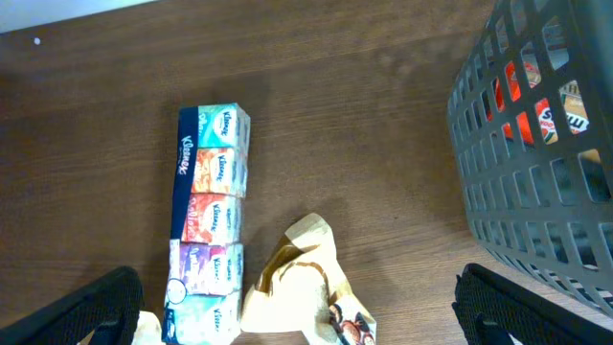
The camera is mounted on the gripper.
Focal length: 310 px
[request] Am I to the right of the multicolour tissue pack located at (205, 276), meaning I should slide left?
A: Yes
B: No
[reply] A
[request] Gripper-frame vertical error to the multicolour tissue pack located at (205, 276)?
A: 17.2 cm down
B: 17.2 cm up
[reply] A
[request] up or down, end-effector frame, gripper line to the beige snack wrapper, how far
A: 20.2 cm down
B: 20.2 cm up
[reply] A
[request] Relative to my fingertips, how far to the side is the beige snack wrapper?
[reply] 0.7 cm left
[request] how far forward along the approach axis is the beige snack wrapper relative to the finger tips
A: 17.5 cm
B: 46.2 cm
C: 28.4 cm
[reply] A
